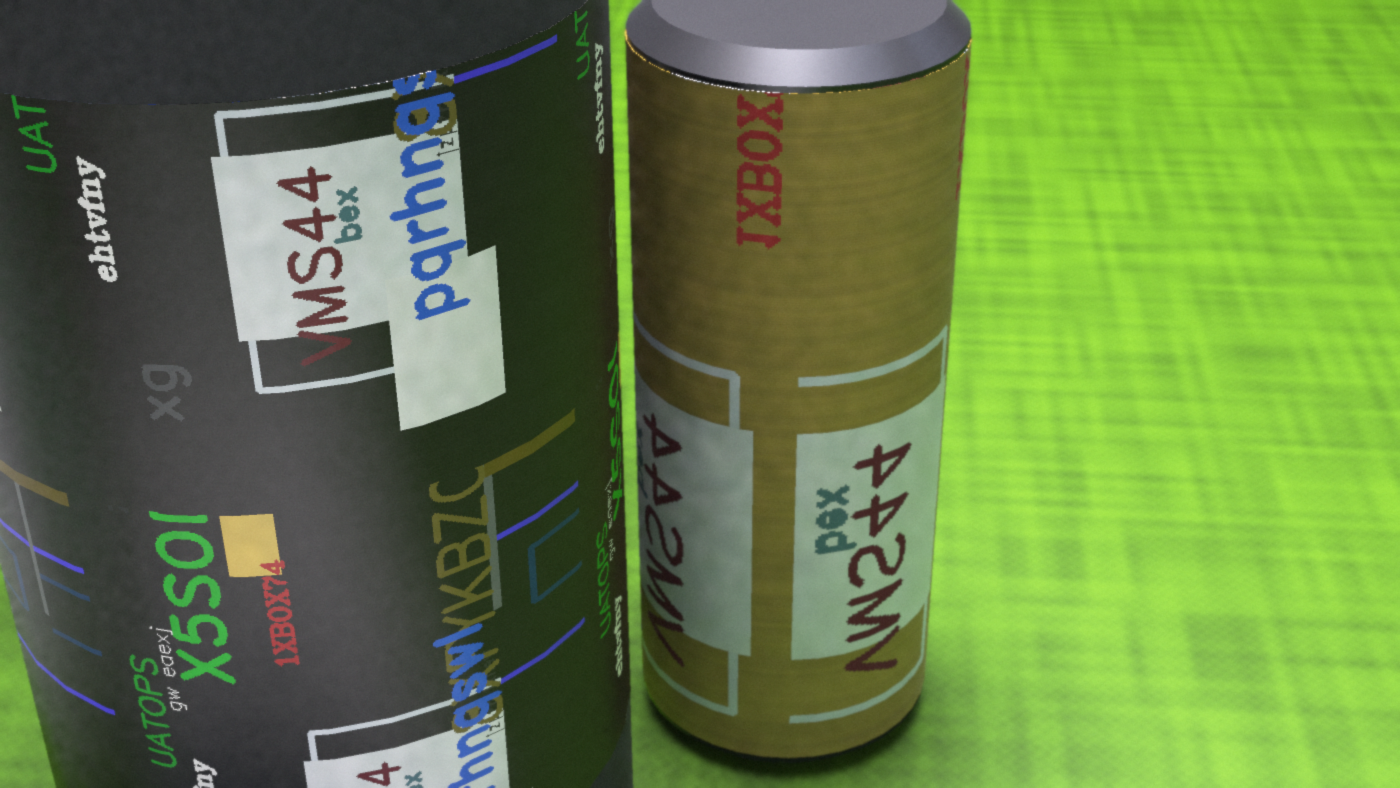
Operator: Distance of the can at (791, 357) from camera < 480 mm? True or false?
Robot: true
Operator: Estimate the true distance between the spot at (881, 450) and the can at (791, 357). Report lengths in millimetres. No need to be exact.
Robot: 25 mm
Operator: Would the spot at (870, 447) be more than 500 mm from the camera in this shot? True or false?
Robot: false
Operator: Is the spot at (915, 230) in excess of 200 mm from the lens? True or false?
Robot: true
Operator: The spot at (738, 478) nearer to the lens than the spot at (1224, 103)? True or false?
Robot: true
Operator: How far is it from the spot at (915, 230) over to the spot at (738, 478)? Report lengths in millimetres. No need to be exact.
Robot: 50 mm
